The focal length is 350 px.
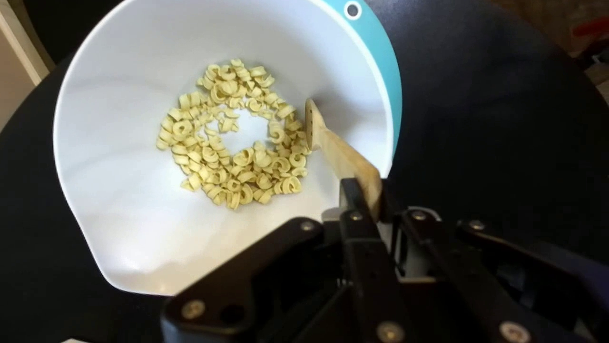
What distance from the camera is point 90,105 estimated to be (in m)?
0.31

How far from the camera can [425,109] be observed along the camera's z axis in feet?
1.52

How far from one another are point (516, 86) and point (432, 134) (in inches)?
5.08

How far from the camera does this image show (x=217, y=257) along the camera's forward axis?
0.38 meters

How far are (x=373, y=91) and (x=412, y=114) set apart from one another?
174 millimetres

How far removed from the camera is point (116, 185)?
1.142ft

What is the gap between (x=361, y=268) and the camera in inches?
3.64

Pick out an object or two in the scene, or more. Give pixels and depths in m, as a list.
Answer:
- wooden spoon (344, 155): 0.188 m

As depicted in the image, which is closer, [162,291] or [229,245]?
[162,291]

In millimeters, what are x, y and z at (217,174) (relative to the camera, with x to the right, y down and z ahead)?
(-112, 2, 437)

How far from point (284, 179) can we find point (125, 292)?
27.9 centimetres

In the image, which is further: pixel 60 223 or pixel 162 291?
pixel 60 223

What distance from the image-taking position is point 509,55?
45.9cm

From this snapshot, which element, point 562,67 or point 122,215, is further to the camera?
point 562,67

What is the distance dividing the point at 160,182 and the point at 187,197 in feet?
0.12

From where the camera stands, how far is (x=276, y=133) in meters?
0.45

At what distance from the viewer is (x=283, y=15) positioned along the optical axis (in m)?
0.32

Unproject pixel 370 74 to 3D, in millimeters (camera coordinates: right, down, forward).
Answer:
(55, -85, 303)
